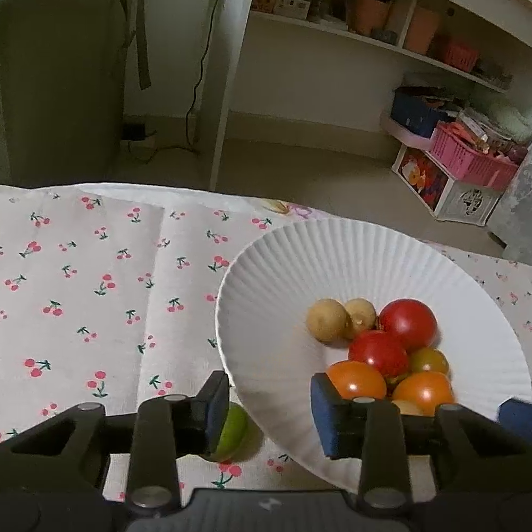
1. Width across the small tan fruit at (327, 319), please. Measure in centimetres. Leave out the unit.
3
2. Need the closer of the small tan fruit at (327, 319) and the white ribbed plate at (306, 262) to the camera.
small tan fruit
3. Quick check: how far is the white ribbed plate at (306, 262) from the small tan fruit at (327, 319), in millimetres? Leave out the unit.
53
